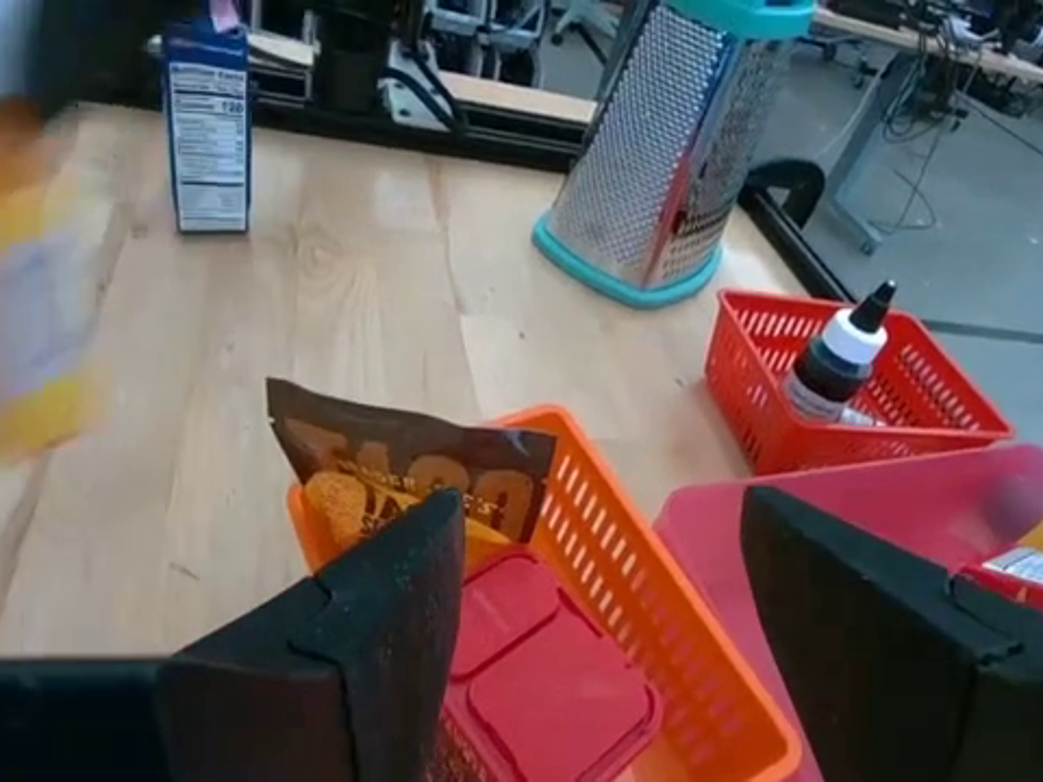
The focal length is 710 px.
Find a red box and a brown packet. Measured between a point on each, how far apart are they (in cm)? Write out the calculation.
Red box: pixel (553, 704), depth ≈ 18.1 cm
Brown packet: pixel (411, 455), depth ≈ 19.2 cm
Difference across the image ≈ 7.4 cm
Depth difference = 19.2 - 18.1 = 1.1 cm
Straight-line distance = sqrt(difference across the image^2 + depth difference^2) = sqrt(7.4^2 + 1.1^2) = 7.5 cm
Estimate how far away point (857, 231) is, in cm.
287.7
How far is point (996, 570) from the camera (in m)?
0.286
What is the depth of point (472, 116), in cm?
60.3
